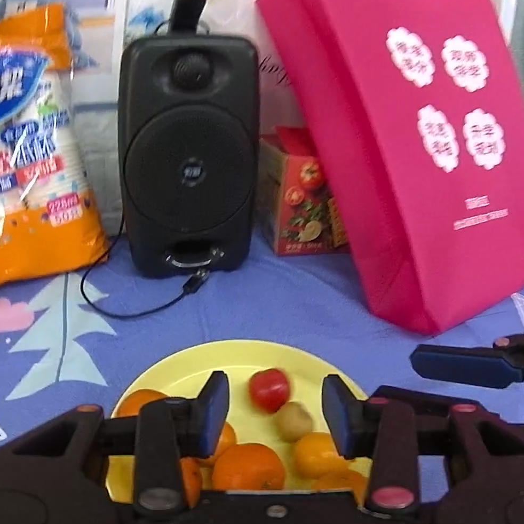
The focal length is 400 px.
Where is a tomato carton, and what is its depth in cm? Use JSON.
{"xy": [296, 209], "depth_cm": 40.2}
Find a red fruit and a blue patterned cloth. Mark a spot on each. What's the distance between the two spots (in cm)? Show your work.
Red fruit: at (267, 385), depth ≈ 25.7 cm
Blue patterned cloth: at (21, 363), depth ≈ 26.8 cm
Difference across the image ≈ 19.9 cm
Depth difference = 26.8 - 25.7 = 1.1 cm
Distance = √(difference across the image² + depth difference²) = √(19.9² + 1.1²) = 19.9 cm
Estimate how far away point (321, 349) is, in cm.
32.6
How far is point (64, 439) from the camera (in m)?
0.081
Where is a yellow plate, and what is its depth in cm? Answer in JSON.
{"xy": [178, 375], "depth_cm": 27.9}
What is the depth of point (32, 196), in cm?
31.4
